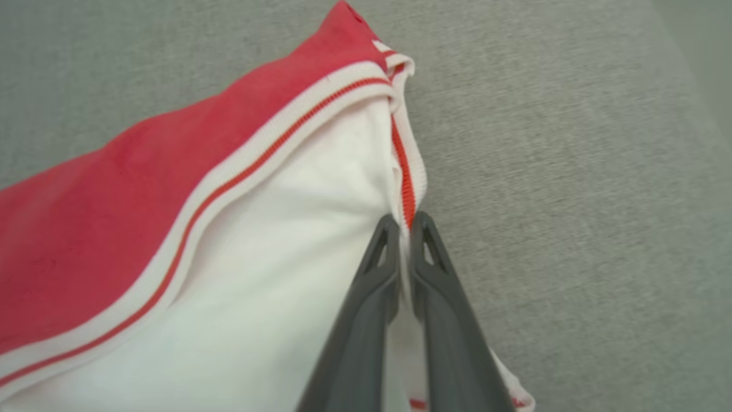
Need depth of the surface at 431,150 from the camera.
about 14 centimetres
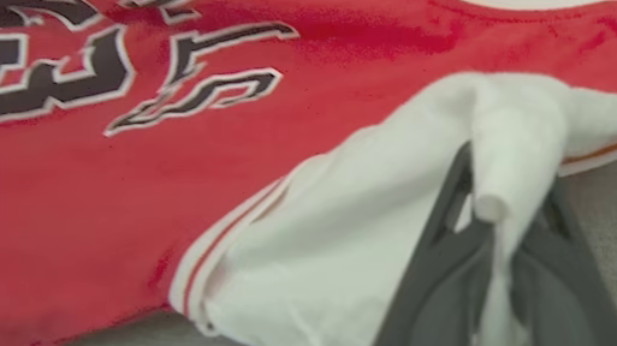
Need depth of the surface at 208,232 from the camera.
about 20 centimetres
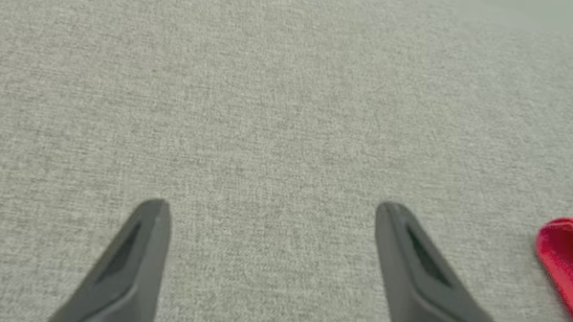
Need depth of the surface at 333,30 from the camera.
about 29 centimetres
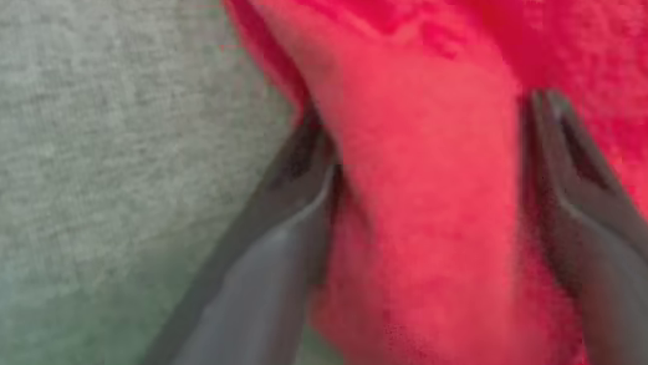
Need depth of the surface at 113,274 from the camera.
about 9 centimetres
